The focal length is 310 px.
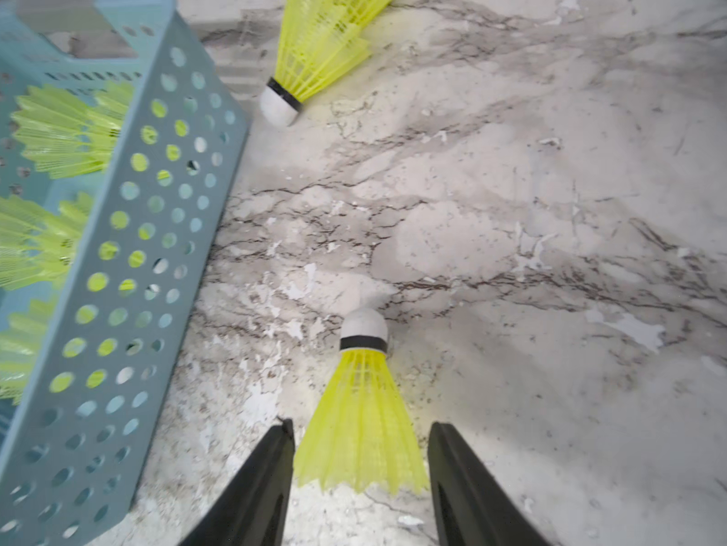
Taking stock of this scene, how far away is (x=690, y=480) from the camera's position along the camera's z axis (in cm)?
13.7

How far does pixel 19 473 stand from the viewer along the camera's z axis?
12.2cm

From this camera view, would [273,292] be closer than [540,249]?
No

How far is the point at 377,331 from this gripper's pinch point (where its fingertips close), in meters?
0.07

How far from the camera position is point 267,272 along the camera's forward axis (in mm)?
202

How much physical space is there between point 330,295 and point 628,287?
156 mm

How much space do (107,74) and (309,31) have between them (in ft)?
0.51

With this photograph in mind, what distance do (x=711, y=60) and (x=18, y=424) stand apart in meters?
0.37

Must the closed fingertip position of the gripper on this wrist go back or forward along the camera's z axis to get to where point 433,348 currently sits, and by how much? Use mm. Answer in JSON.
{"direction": "forward", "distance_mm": 75}

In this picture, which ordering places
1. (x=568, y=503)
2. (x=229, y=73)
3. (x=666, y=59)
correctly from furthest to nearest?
(x=229, y=73) → (x=666, y=59) → (x=568, y=503)

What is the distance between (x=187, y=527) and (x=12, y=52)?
1.096 feet

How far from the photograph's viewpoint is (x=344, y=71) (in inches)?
8.24

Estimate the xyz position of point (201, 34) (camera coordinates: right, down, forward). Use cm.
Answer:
(-14.4, -19.7, 26.5)

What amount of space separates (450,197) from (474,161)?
0.083 feet

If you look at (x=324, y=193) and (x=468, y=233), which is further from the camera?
(x=324, y=193)

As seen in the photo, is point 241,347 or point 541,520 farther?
point 241,347

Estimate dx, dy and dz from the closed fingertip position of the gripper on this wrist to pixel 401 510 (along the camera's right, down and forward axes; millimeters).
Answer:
(22, 63, 62)

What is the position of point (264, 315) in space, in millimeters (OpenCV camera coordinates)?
(-64, 26, 196)

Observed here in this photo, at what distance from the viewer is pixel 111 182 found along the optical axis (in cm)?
13.7

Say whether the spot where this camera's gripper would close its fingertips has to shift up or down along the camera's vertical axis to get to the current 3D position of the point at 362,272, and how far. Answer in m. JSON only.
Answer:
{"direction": "up", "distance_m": 0.050}

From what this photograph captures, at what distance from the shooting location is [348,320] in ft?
0.54

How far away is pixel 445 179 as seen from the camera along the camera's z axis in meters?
0.19

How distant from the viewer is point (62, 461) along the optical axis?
0.453 ft

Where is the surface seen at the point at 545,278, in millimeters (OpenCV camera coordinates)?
(96, 3, 166)

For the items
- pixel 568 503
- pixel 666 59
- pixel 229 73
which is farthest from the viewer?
pixel 229 73

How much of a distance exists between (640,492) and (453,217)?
0.15 m

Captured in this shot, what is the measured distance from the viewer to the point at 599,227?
16.5cm
